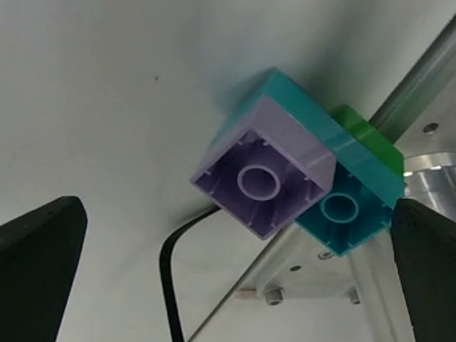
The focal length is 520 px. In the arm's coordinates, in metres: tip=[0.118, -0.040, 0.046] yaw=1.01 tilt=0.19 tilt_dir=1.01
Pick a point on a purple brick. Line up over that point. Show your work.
Purple brick: at (268, 170)
Going straight down, the gripper lands at: (227, 169)
Error right in the picture ≈ 0.011 m
Error up in the picture ≈ 0.006 m
Picture right, in the arm's axes = (cos(yaw), sin(yaw)) = (cos(1.01), sin(1.01)) = (0.532, 0.847)
Picture up, in the arm's axes = (-sin(yaw), cos(yaw)) = (-0.847, 0.532)
Move = error right × picture right + error up × picture up = 0.011 × (0.532, 0.847) + 0.006 × (-0.847, 0.532) = (0.001, 0.013) m
Goal = tip + move = (0.118, -0.040) + (0.001, 0.013) = (0.119, -0.027) m
Length of the move = √(0.001² + 0.013²) = 0.013 m
Lined up already (within 0.02 m)? 0.013 < 0.02, so yes
